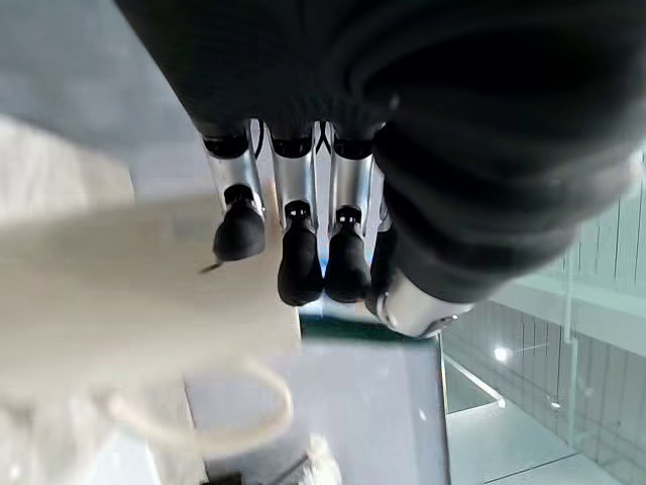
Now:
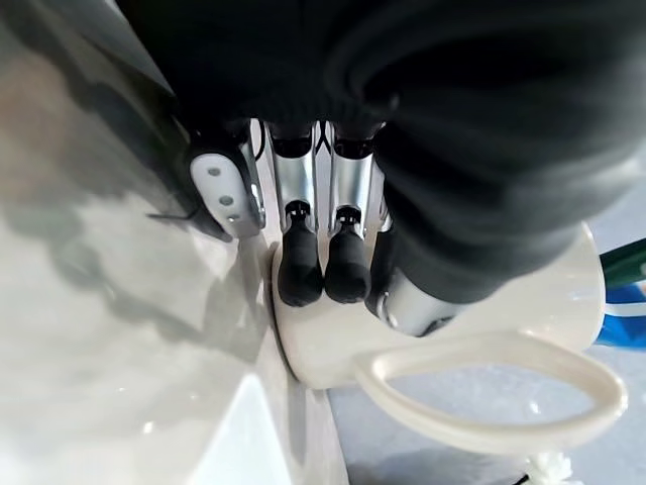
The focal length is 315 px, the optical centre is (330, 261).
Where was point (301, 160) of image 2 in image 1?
on the gripper
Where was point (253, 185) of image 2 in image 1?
on the gripper
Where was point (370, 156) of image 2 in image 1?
on the gripper
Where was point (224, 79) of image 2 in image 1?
on the gripper
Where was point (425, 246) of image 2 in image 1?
on the gripper
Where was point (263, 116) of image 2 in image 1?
on the gripper
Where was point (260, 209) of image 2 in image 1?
on the gripper
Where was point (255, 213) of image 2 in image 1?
on the gripper
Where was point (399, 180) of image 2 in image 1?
on the gripper
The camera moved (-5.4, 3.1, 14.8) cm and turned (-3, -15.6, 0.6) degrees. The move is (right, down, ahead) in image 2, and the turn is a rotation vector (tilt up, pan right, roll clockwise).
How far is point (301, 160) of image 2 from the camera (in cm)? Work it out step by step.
Same point in image 1: it moves with the camera, so can't triangulate
Estimated depth: about 12.5 cm
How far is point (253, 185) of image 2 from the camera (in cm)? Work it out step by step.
Same point in image 1: it moves with the camera, so can't triangulate
Estimated depth: about 10.0 cm
